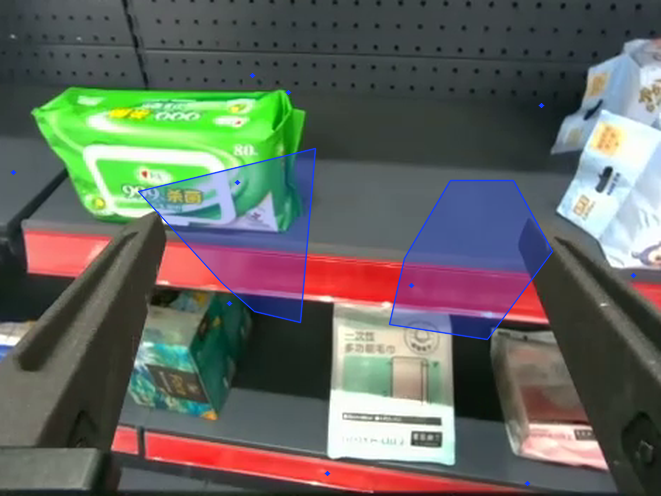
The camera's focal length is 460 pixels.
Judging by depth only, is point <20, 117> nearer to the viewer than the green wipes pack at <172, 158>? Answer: no
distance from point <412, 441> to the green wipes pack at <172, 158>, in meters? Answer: Measured point to point, point <412, 441> and the green wipes pack at <172, 158> are 0.497 metres apart.
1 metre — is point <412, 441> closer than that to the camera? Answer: yes
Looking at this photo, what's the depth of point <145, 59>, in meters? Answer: Seen from the camera, point <145, 59> lies at a depth of 0.607 metres.
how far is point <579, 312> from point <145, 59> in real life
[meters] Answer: Point <145, 59> and point <579, 312> are 0.643 metres apart.
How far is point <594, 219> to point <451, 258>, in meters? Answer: Point <451, 258> lies at a distance from point <594, 219> of about 0.126 metres.
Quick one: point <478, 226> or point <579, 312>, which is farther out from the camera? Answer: In this photo, of point <579, 312> and point <478, 226>, the more distant one is point <478, 226>.
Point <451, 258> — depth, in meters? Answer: The estimated depth of point <451, 258> from the camera is 0.372 metres.
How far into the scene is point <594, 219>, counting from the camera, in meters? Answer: The z-distance from the camera to point <594, 219> is 0.390 metres.
